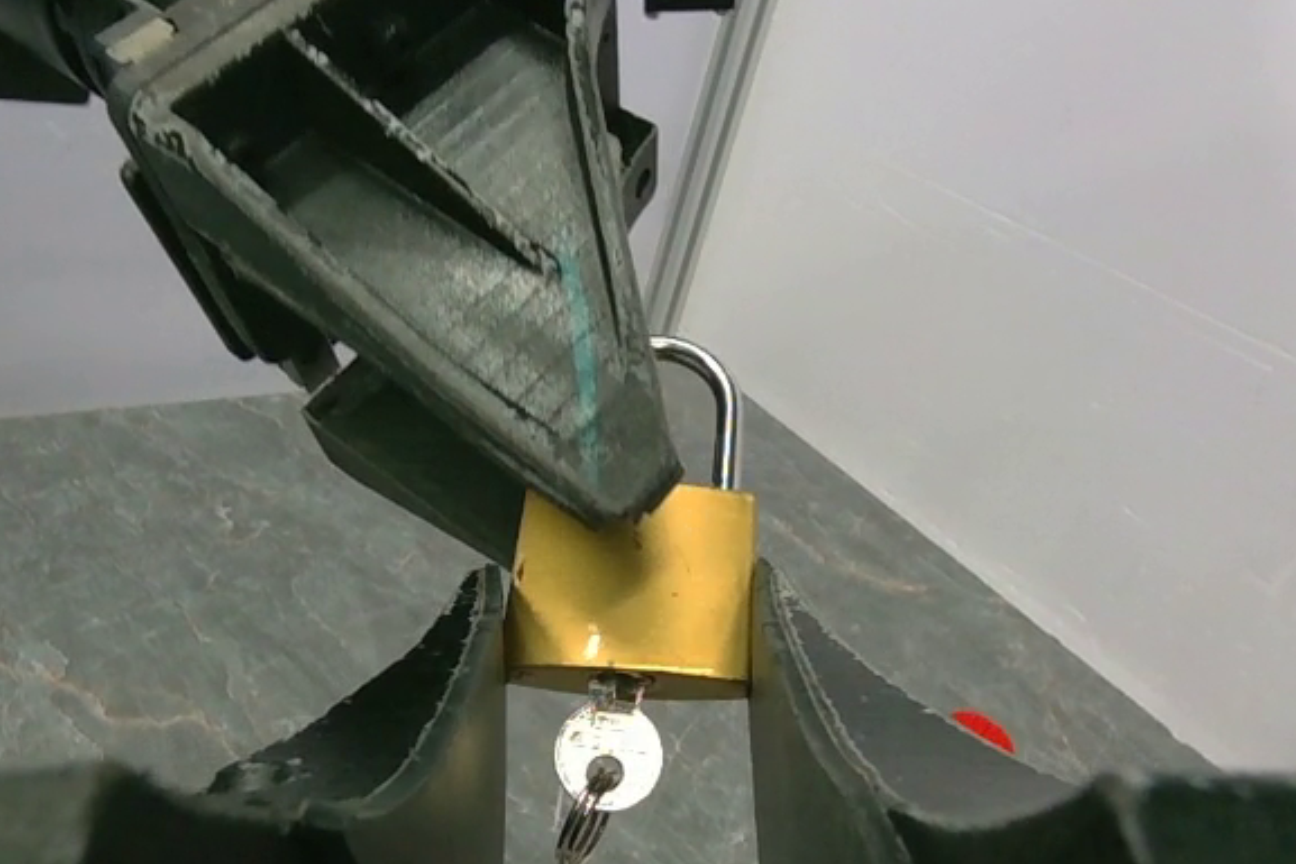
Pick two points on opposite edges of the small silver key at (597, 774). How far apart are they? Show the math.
Physical size ≈ 1.4 cm
Edge pixels: (560, 774), (659, 774)
Apparent size = 659 - 560 = 99 px
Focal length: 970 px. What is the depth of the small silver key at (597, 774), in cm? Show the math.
Distance from the camera = focal length × physical size / apparent size = 970 × 1.4 / 99 = 13.7 cm
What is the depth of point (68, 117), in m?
0.579
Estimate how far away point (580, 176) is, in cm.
14.0
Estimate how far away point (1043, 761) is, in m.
0.565
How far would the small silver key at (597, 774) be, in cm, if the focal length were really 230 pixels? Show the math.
Distance from the camera = focal length × physical size / apparent size = 230 × 1.4 / 99 = 3.3 cm
